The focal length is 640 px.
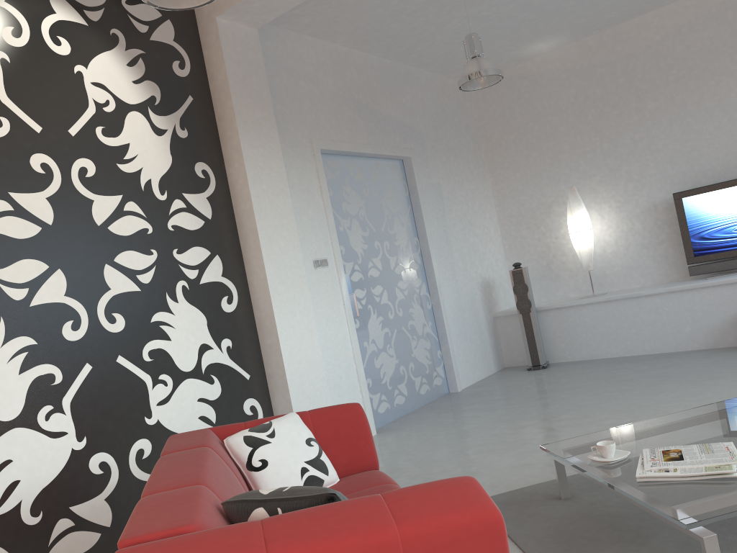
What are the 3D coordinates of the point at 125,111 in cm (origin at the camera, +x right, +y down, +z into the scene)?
(-153, -103, 401)

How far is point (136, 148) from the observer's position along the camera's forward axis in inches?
159

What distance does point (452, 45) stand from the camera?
6.54m

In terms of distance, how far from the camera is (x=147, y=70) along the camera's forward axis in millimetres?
4202

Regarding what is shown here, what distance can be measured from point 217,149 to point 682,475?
3.55 metres

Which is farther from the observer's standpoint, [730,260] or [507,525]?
[730,260]

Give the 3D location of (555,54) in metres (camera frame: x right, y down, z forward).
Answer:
(2.17, -2.57, 7.37)

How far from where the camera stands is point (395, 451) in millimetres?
4728

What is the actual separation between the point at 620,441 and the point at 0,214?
3.29 metres

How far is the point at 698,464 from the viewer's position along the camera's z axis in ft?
7.90

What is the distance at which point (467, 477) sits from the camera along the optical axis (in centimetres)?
168

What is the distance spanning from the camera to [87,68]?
12.6 feet

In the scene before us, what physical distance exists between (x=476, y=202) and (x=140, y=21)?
4.49 meters

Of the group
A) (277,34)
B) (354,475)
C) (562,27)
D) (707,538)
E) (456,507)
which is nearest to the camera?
(456,507)

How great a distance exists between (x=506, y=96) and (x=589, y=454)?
584 cm

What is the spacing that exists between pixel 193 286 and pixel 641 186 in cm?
509

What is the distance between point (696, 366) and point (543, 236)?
8.56 feet

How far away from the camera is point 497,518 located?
1549 millimetres

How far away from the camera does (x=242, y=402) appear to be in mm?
4354

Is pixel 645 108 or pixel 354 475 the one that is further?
pixel 645 108

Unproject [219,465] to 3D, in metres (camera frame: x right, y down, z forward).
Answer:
(-0.56, 0.70, 2.37)

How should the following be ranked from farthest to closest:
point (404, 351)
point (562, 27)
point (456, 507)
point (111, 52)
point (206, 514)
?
point (562, 27)
point (404, 351)
point (111, 52)
point (206, 514)
point (456, 507)

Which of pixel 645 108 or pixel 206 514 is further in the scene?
pixel 645 108
